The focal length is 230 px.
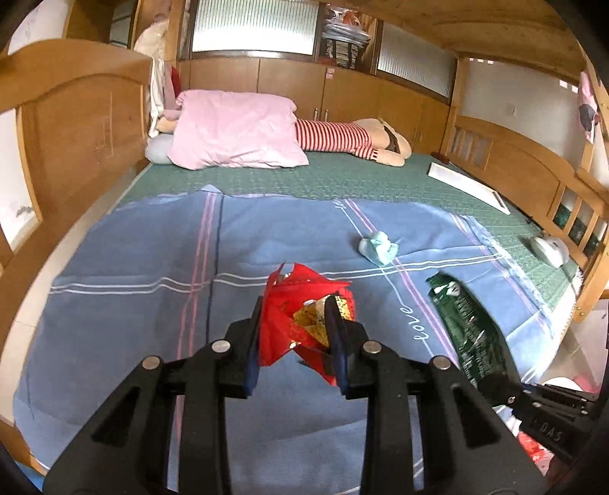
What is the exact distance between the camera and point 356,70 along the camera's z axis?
1187mm

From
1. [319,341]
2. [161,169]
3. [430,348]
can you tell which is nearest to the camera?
[319,341]

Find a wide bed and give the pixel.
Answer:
[342,178]

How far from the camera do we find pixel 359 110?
125.5cm

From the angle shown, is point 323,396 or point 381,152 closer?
point 323,396

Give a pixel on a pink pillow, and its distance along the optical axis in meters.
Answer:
(236, 129), 0.731 meters

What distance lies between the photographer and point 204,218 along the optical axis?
1.496 ft

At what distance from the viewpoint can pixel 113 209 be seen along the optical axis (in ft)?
1.528

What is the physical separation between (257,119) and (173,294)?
0.730 m

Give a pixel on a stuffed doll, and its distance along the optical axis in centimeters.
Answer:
(353, 140), 100.2 centimeters

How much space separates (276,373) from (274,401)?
0.113 feet

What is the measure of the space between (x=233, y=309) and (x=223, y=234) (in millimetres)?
177

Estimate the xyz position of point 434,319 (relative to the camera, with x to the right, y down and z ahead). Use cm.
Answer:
(21.7, 11.6, 30.4)

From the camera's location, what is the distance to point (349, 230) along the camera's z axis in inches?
19.07

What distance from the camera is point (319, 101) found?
46.72 inches

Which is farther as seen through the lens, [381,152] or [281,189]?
[381,152]

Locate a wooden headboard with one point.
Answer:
[76,126]

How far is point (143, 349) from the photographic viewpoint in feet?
0.715

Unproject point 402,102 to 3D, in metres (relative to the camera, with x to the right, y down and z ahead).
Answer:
(0.736, -0.974, 1.250)

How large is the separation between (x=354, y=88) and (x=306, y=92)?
309mm

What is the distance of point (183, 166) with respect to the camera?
685 millimetres
